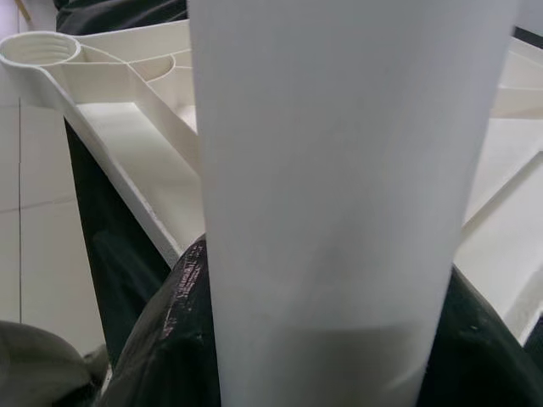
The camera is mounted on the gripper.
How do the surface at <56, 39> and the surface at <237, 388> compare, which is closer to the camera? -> the surface at <237, 388>
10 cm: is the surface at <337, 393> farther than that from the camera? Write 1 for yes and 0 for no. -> 0
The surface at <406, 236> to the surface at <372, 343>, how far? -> 1.8 cm
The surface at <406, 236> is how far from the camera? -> 5.2 cm
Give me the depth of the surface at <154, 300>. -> 6.4 cm
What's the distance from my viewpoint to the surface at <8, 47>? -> 22.3 cm
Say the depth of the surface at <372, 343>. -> 5.4 cm
